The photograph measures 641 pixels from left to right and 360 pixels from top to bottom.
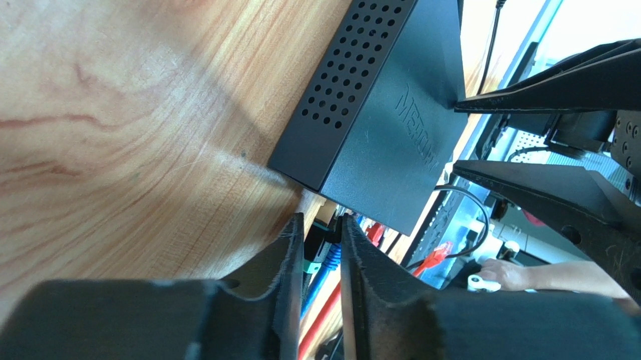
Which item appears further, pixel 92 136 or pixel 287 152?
pixel 287 152

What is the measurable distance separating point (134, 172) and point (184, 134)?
0.02m

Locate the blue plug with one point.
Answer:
(329, 258)

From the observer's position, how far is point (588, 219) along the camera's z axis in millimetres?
137

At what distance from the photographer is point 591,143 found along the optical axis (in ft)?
1.33

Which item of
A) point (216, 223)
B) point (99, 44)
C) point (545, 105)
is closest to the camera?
point (99, 44)

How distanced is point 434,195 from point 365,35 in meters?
0.30

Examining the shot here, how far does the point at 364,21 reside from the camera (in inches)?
4.64

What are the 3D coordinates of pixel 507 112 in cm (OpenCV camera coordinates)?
(9.2, -3.6, 16.4)

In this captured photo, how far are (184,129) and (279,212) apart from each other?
6.1 cm

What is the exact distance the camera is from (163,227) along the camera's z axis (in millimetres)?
95

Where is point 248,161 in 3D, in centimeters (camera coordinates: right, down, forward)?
(-2.6, -0.7, 11.2)

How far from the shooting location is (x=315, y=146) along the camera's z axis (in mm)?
113

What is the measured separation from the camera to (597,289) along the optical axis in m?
0.75

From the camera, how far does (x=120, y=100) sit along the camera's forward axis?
0.236ft

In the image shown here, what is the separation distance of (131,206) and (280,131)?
0.180ft

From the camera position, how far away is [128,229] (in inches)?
3.39

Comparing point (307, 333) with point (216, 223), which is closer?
point (216, 223)
